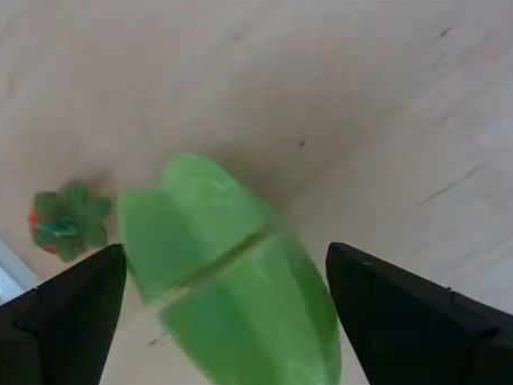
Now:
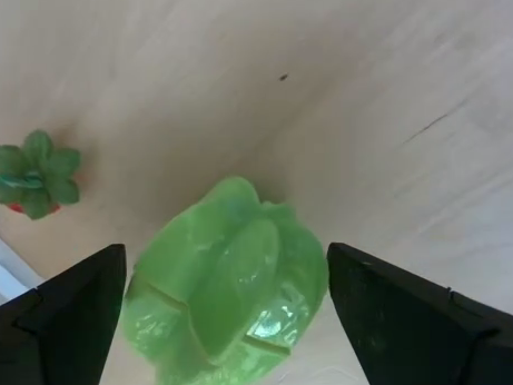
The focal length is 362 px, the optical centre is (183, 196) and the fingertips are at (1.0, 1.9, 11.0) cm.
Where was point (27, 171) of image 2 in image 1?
[62, 217]
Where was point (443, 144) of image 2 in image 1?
[449, 213]
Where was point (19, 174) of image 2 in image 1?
[55, 219]
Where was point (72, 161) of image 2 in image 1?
[104, 209]
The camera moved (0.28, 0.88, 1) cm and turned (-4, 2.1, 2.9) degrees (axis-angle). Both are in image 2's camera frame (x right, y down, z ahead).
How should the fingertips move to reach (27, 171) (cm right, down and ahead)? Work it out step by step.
Same point in image 1: (62, 217)
Lens distortion: small
Corrected for the turn = (62, 217) rotated by (4, -2.1, -2.9) degrees = (48, 198)
Parallax in y = 198 - 171 = 27 px
Pixels from centre = 198 - 196 = 2 px
Depth = (focal length × move down - pixels from centre × move ahead) / parallax = (362 × 0.88 - 2 × 1) / 27 = (318.56 - 2) / 27 = 316.56 / 27 = 11.7 cm
Right of the camera = (x - centre x) × depth / focal length = (27 - 183) × 11.7 / 362 = -5.0 cm
Down from the camera = (y - centre y) × depth / focal length = (171 - 196) × 11.7 / 362 = -0.8 cm
From the fingertips = (right, down, depth) - fingertips = (-5.0, -0.8, 11.7) - (1.0, 1.9, 11.0) = (-6.0, -2.7, 0.7) cm
Would closing now pinch that exact spot? no
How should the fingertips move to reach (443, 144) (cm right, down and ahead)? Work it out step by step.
Same point in image 1: (449, 213)
Lens distortion: small
Corrected for the turn = (449, 213) rotated by (4, -2.1, -2.9) degrees = (429, 175)
Parallax in y = 175 - 144 = 31 px
Pixels from centre = 175 - 196 = -21 px
Depth = (focal length × move down - pixels from centre × move ahead) / parallax = (362 × 0.88 - (-21) × 1) / 31 = (318.56 - (-21)) / 31 = 339.56 / 31 = 11.0 cm
Right of the camera = (x - centre x) × depth / focal length = (443 - 183) × 11.0 / 362 = 7.9 cm
Down from the camera = (y - centre y) × depth / focal length = (144 - 196) × 11.0 / 362 = -1.6 cm
From the fingertips = (right, down, depth) - fingertips = (7.9, -1.6, 11.0) - (1.0, 1.9, 11.0) = (6.9, -3.5, 0.0) cm
Would closing now pinch that exact spot? no
